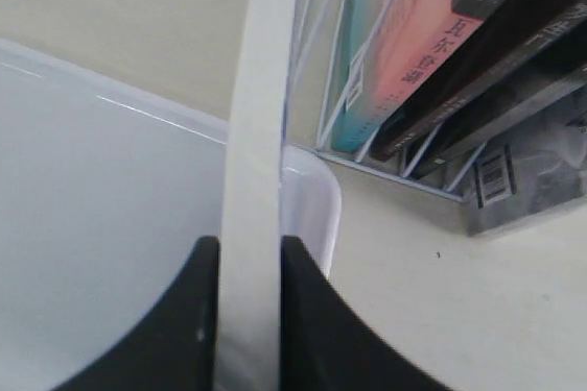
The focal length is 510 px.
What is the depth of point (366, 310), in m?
0.311
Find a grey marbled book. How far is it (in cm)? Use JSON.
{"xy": [545, 161], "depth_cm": 29.0}
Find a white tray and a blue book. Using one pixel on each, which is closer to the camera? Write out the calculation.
White tray: pixel (45, 223), depth ~ 29.4 cm
Blue book: pixel (258, 118), depth ~ 10.0 cm
Compare the depths: 10.0 < 29.4
Closer to the camera: blue book
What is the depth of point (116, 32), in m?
0.363
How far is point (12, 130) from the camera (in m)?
0.313
